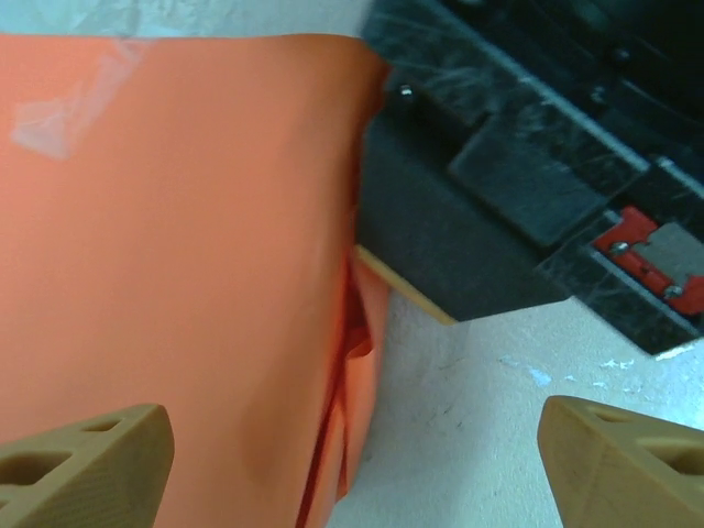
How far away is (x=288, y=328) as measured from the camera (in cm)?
11.1

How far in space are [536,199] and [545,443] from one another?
2.33 inches

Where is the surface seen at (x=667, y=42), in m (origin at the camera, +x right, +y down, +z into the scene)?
(0.045, -0.031, 0.060)

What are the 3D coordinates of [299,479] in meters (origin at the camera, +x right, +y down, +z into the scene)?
(-0.012, 0.057, 0.111)

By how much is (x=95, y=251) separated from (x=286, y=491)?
89mm

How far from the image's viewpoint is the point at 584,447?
0.08 meters

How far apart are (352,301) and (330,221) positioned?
24mm

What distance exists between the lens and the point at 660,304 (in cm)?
6.2

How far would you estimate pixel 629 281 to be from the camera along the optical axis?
6.2cm

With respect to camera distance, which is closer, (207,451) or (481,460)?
(207,451)

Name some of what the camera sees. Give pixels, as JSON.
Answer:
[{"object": "clear tape strip", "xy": [66, 99]}]

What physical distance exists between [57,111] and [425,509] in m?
0.19

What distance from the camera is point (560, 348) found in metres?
0.16

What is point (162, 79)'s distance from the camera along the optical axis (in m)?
0.13

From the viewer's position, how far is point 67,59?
0.481 ft

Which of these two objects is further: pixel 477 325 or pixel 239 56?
pixel 477 325

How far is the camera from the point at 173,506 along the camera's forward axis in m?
0.11

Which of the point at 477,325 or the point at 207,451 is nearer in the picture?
the point at 207,451
